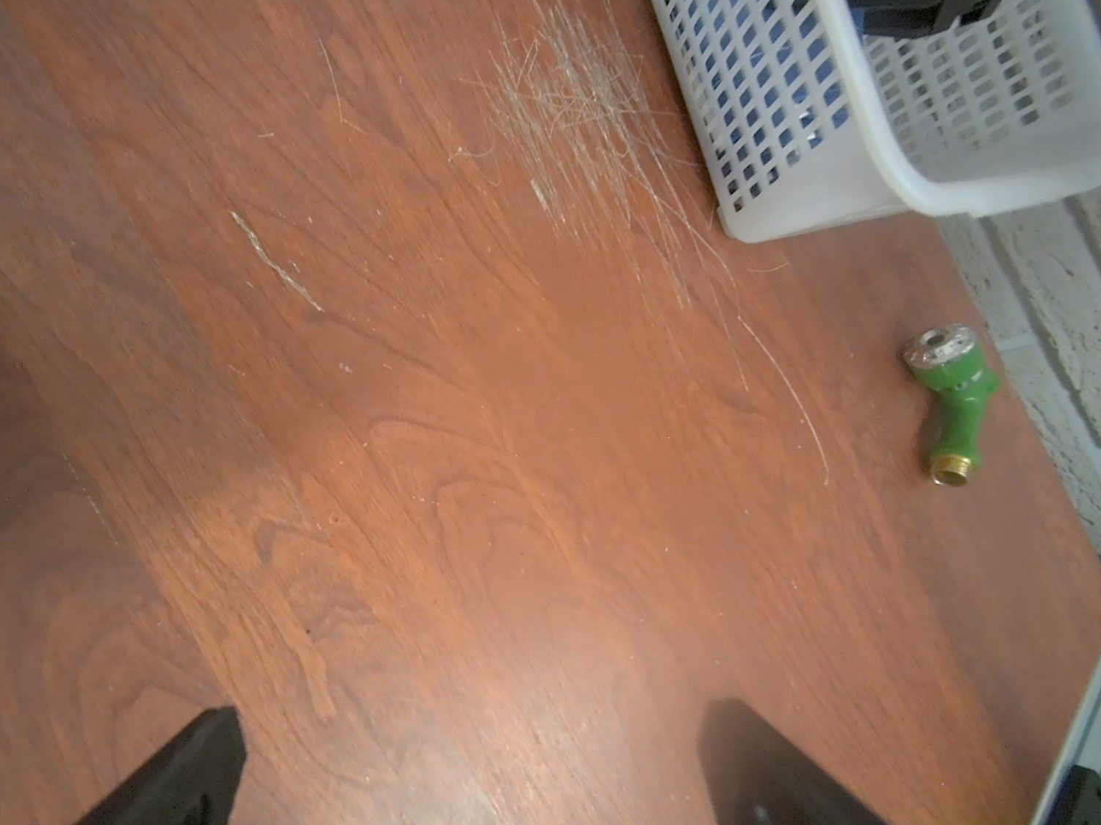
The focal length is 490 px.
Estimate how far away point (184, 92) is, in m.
0.21
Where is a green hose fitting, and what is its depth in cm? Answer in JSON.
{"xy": [950, 400], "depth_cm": 35.6}
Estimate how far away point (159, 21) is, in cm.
21.4
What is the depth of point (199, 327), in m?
0.20
